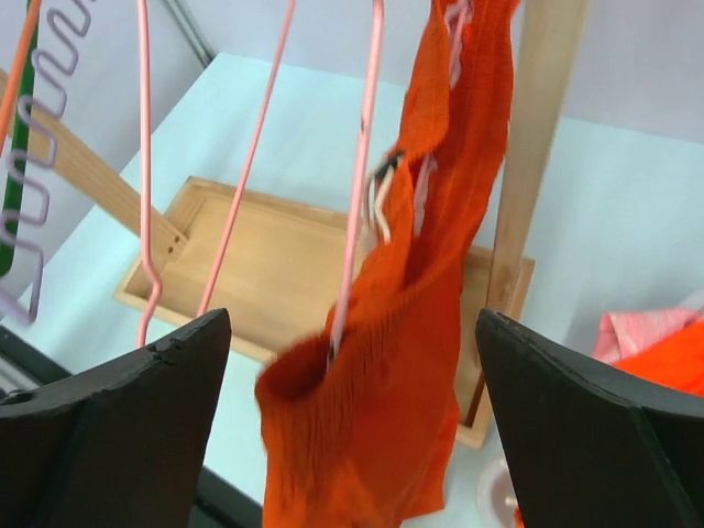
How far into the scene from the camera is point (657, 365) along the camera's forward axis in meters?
0.41

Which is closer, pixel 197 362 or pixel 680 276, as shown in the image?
pixel 197 362

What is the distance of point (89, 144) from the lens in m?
0.84

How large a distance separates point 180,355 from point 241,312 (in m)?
0.56

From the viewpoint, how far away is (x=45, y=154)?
0.50 metres

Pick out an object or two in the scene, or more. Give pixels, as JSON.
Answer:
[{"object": "shorts", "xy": [407, 363]}]

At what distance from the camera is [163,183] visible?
82.1 cm

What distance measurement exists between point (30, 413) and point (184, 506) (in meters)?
0.06

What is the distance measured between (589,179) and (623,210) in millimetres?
66

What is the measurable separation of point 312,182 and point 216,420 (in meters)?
0.41

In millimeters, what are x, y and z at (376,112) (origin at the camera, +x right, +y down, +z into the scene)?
(36, -280, 780)

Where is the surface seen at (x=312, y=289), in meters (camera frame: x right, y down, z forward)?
(-0.065, 0.034, 0.642)

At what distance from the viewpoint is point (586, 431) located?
79 mm

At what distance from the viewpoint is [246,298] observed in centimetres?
66.1

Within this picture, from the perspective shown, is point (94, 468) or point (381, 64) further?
point (381, 64)

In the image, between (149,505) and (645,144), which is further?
(645,144)

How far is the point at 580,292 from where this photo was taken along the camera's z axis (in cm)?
55.5

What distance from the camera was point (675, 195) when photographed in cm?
58.6
